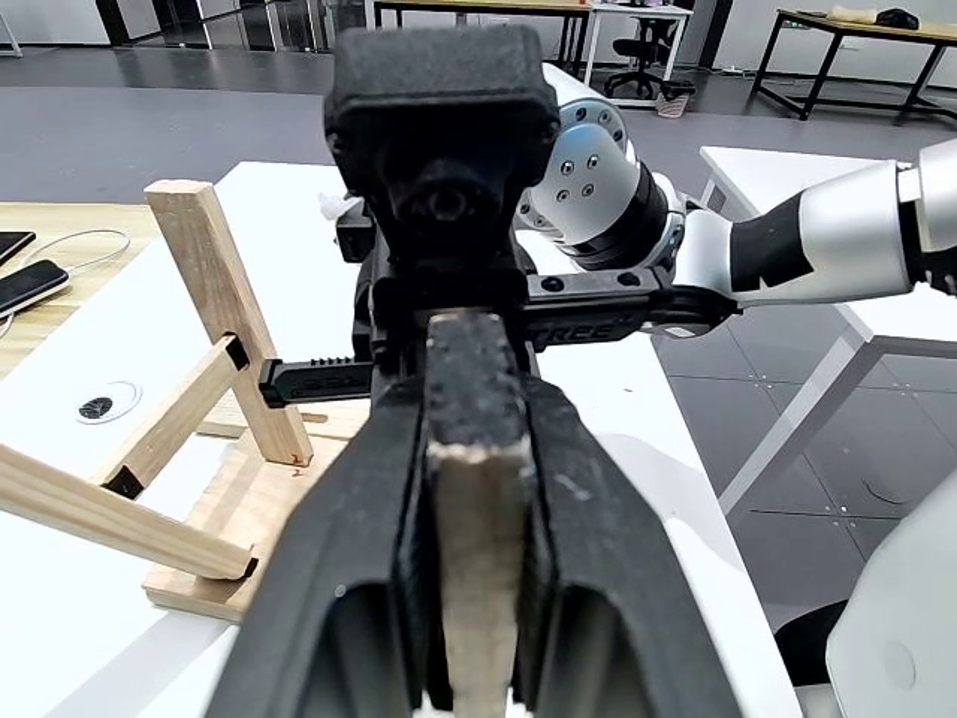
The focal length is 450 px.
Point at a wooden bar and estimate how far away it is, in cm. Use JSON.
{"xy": [187, 210], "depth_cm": 27.1}
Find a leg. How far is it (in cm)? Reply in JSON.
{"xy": [853, 358], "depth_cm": 60.0}
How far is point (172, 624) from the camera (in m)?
0.307
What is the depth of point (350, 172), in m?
0.091
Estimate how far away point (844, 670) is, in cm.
23.8
